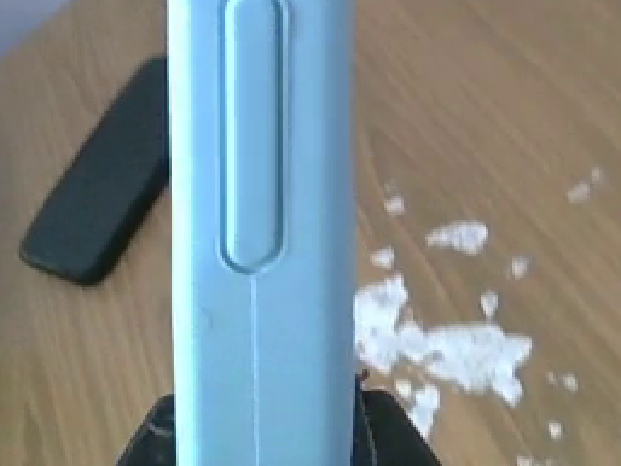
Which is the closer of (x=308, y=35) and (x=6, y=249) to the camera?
(x=308, y=35)

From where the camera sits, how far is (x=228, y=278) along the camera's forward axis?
0.07 metres

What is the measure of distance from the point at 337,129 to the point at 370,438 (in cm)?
3.0

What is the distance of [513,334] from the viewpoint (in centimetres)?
36.8

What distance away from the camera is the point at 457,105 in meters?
0.44

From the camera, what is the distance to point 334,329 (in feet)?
0.22

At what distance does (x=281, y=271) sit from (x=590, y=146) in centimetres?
35.1

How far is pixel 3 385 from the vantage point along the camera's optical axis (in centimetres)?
50.5

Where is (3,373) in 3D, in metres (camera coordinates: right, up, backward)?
(-0.165, -0.074, -0.511)

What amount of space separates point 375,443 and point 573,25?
388mm

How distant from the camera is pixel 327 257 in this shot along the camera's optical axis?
0.07m

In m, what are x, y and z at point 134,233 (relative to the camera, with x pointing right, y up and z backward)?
(-0.096, 0.001, -0.516)

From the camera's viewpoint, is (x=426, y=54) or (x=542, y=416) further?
(x=426, y=54)

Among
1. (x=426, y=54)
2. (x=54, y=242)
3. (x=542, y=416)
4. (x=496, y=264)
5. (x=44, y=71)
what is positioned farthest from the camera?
(x=44, y=71)

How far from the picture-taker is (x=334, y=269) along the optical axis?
0.07 metres

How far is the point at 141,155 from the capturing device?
0.53 metres

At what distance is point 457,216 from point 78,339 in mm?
211

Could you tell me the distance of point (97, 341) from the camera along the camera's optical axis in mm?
486

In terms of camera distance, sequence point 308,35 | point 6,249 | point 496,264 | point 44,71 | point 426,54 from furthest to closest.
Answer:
point 44,71 > point 6,249 > point 426,54 > point 496,264 > point 308,35

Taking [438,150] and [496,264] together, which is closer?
[496,264]

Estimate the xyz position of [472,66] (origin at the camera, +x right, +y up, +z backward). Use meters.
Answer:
(0.078, 0.080, -0.452)

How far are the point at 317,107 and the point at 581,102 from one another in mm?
367

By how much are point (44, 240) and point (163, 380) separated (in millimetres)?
137
